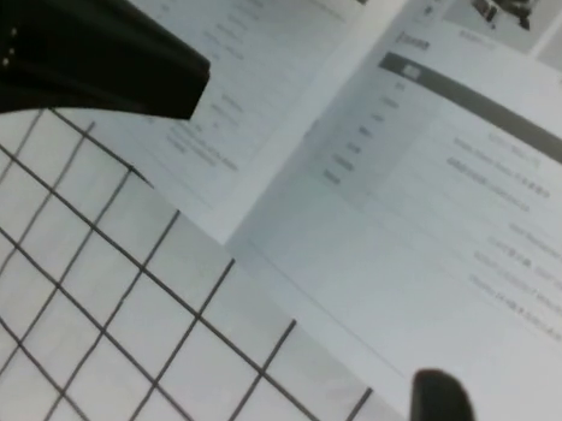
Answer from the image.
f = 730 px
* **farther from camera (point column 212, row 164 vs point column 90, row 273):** point column 90, row 273
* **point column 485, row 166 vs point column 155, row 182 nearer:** point column 485, row 166
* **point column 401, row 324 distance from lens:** 27.9 centimeters
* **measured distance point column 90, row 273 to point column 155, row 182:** 7.7 centimeters
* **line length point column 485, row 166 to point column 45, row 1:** 16.6 centimeters
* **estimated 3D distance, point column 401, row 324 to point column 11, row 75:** 16.6 centimeters
